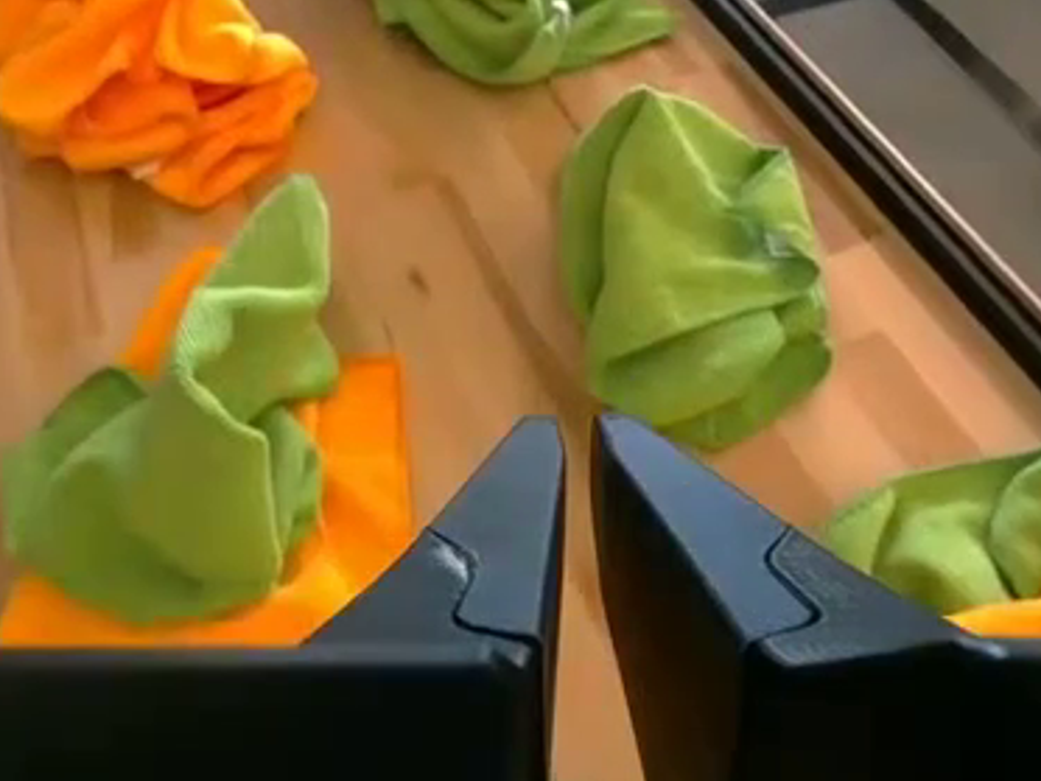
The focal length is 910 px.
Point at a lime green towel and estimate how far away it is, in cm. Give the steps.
Position in the image: (689, 242)
Endpoints: (656, 94), (726, 443)
Size in the image = sqrt((726 - 656)**2 + (443 - 94)**2) = 356 px
True size ~ 18.9 cm
Depth = focal length * true size / size in the image = 910 * 18.9 / 356 = 48.3 cm
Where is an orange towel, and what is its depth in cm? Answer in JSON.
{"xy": [149, 88], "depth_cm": 54.7}
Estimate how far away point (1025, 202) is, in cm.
168.6
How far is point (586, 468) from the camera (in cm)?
45.4
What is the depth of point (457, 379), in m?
0.486
